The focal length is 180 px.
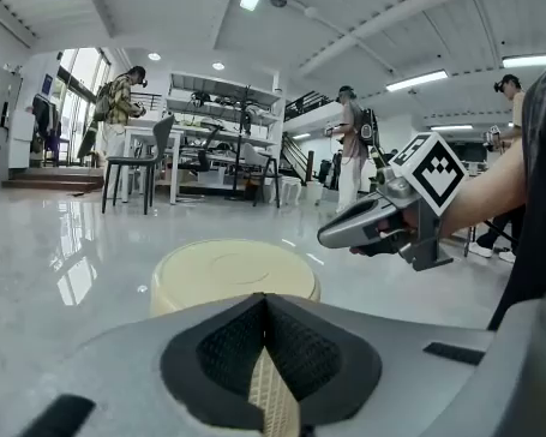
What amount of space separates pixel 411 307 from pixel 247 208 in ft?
5.960

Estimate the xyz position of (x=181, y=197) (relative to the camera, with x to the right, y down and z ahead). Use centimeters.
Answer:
(-121.7, -27.1, 222.8)

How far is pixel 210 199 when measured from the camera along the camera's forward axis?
2.375 meters

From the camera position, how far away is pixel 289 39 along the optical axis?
230.1 cm

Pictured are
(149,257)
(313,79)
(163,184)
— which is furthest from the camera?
(313,79)

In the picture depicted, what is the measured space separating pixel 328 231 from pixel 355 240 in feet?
0.123

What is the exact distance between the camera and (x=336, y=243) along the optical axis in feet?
0.725

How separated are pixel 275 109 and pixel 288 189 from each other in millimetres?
1691

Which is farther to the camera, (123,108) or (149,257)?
(123,108)

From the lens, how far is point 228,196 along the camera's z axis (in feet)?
9.416

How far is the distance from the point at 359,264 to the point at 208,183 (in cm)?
248.1

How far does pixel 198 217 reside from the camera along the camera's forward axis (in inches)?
53.88

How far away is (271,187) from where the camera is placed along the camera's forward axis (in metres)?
2.732

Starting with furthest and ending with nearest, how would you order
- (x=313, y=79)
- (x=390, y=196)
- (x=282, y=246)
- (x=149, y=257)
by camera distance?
(x=313, y=79)
(x=282, y=246)
(x=149, y=257)
(x=390, y=196)

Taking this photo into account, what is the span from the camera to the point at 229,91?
2.612 m

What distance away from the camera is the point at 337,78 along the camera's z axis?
3.360 meters

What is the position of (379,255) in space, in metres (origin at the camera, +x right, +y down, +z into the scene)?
(0.647, 0.228, 1.018)

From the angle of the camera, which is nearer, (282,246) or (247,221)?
(282,246)

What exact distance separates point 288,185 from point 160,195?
6.074 feet

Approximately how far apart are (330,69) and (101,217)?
451.0 cm

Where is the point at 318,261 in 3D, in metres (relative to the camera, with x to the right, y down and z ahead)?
(0.224, 0.210, 0.874)

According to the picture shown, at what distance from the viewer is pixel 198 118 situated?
278.7 cm

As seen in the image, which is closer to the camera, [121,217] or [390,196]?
[390,196]
